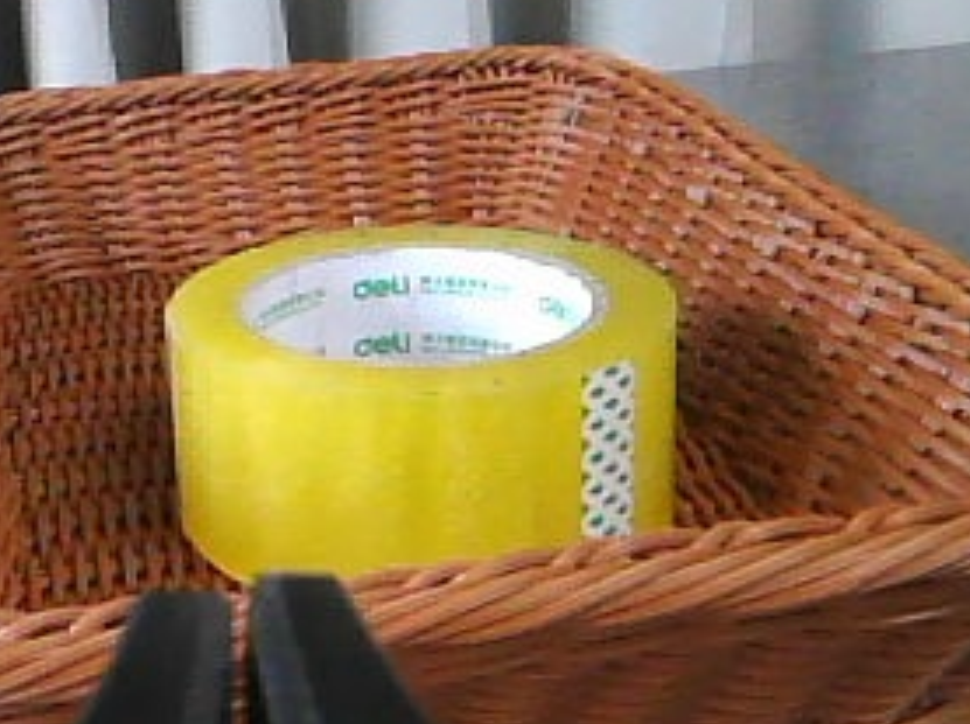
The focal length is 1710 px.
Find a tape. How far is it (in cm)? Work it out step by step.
Location: (397, 393)
Edges: (176, 417), (675, 376)
Apparent size = √((675 − 176)² + (417 − 376)²) = 501 px
Actual size ≈ 10.3 cm
Distance from the camera = focal length × actual size ÷ apparent size = 1710 × 10.3 ÷ 501 = 35.2 cm
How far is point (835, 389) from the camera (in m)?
0.376
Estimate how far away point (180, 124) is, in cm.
54.8
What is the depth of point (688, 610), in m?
0.245
